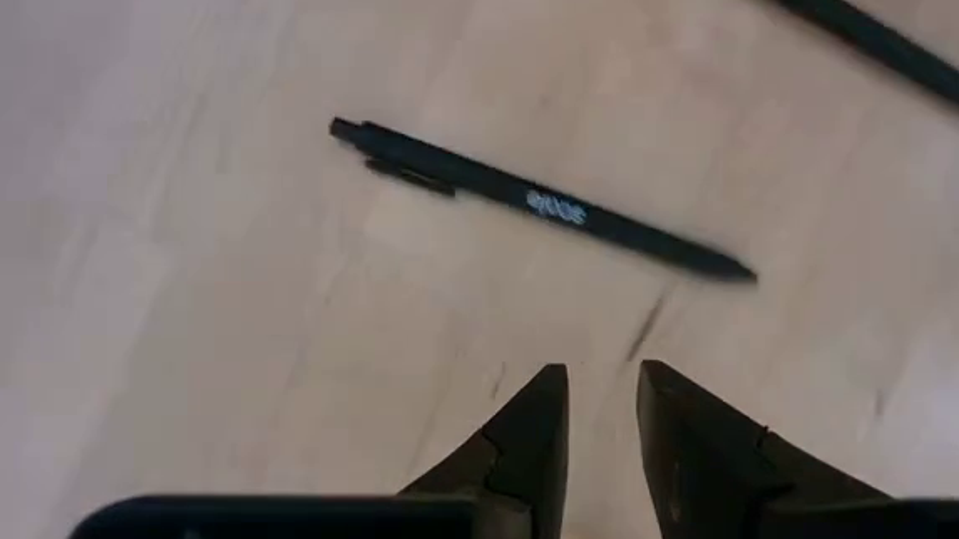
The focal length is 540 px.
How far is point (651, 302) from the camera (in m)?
0.185
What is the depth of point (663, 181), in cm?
18.6
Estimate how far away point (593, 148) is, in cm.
18.4
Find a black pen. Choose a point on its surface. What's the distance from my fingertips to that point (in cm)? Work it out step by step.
Where the fingertips would meet: pixel (590, 388), depth: about 11.0 cm
Black pen: pixel (404, 156), depth: about 17.1 cm
Ahead = object depth - fingertip depth = 17.1 - 11.0 = 6.1 cm
Right of the fingertips: about -5.3 cm
Down from the fingertips: about -6.2 cm
Straight-line distance = sqrt(ahead^2 + right^2 + down^2) = sqrt(6.1^2 + (-5.3)^2 + (-6.2)^2) = 10.2 cm
